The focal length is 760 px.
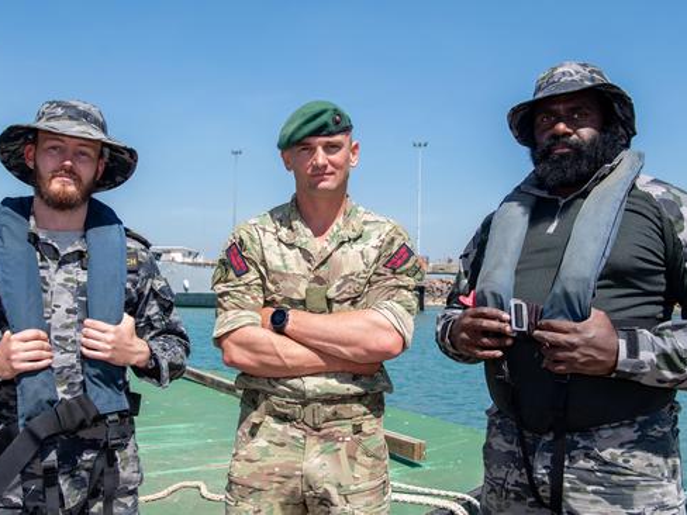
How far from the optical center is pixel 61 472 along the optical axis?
2.75 metres

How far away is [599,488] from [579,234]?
87cm

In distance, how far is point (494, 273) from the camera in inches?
113

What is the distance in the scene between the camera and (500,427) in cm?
290

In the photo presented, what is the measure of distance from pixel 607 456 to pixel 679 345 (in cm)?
45

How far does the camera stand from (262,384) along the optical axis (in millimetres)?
3056

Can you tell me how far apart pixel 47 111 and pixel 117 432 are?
4.26 ft

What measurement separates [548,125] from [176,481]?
13.5 feet

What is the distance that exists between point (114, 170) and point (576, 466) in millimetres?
2194

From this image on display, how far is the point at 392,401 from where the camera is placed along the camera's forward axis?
20.2 metres

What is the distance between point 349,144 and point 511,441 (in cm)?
137

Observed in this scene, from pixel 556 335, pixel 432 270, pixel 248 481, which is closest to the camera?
pixel 556 335

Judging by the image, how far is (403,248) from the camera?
128 inches

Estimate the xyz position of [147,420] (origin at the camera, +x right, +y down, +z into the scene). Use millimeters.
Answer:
(-2147, 1778, 8287)

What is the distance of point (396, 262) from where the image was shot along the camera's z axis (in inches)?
126

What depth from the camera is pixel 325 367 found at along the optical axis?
9.80ft

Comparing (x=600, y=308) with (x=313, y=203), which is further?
(x=313, y=203)

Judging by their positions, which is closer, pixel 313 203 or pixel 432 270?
pixel 313 203

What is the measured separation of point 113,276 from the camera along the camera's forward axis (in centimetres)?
294

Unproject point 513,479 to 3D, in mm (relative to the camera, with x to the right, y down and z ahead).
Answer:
(618, 809, 2797)

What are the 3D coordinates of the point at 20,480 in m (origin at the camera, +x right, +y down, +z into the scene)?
(-1.16, 0.80, 2.70)

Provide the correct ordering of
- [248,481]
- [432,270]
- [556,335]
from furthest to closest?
[432,270], [248,481], [556,335]

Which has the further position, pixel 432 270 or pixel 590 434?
pixel 432 270
